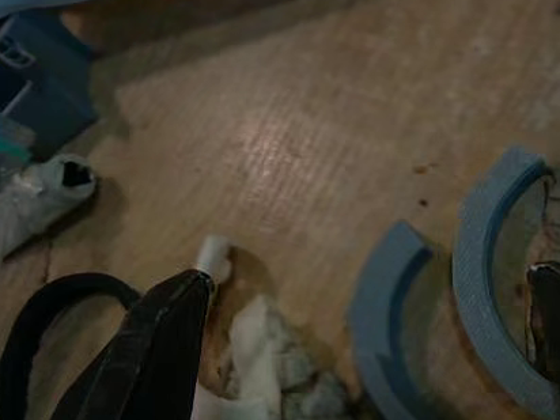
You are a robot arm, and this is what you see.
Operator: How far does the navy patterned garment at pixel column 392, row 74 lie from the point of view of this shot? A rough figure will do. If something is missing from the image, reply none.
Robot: none
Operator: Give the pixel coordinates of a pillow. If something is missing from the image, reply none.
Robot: none
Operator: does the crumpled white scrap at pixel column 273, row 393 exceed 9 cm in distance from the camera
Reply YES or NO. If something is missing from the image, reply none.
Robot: YES
